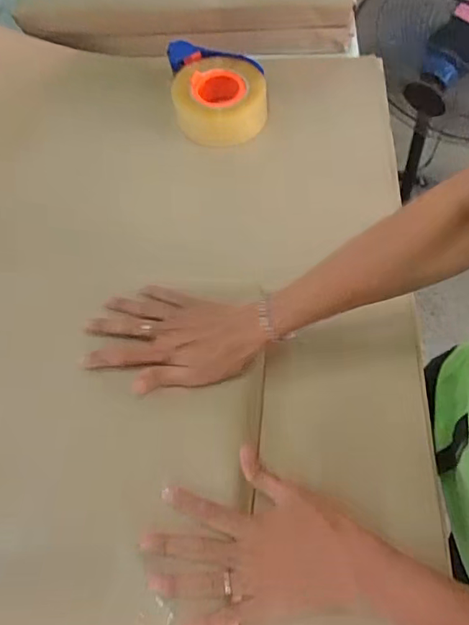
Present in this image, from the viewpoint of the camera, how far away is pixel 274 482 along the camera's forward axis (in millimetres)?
428

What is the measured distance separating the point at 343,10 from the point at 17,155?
524 mm

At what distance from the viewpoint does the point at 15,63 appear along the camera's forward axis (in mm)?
672

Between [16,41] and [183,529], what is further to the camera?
[16,41]

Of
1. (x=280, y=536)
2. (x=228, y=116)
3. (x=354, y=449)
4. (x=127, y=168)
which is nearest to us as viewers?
(x=280, y=536)

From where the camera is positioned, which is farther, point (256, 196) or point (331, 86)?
point (256, 196)

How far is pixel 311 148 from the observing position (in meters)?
0.717

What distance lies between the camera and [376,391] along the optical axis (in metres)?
0.508

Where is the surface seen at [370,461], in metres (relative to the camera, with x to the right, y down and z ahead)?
(0.139, 0.148, 0.494)

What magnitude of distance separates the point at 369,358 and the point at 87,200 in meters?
0.532

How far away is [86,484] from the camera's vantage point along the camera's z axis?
0.480 metres

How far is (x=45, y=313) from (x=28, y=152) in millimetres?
358

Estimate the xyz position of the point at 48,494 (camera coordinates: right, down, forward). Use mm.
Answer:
(-164, 162, 475)

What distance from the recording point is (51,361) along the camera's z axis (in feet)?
1.640

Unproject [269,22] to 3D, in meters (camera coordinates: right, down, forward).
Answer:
(0.053, -0.431, 0.687)

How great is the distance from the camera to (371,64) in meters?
0.675

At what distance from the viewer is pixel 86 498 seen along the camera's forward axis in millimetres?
477

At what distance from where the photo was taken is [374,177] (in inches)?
28.87

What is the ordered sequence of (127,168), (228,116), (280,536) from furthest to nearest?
(127,168)
(228,116)
(280,536)

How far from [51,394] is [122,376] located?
0.066m

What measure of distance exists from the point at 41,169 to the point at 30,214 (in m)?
0.074

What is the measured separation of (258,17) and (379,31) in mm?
327
